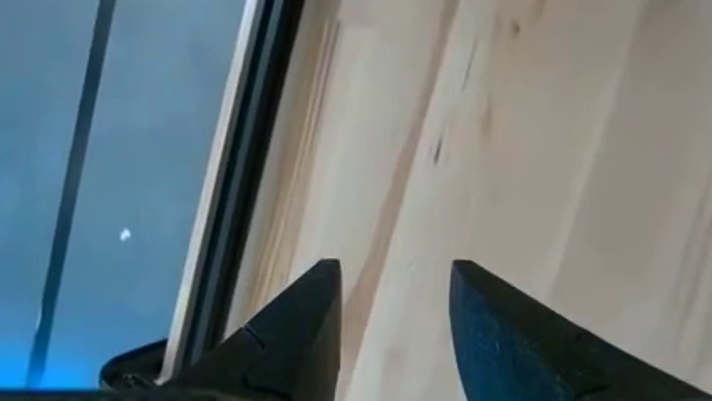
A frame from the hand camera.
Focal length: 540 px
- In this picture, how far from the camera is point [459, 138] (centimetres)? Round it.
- about 29 cm
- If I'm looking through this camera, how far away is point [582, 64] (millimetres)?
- about 259 mm
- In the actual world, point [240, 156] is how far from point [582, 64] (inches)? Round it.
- about 8 in
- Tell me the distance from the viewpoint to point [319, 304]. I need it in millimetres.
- about 83 mm
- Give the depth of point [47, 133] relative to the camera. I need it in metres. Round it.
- about 1.82 m
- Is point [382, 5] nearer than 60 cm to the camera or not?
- yes
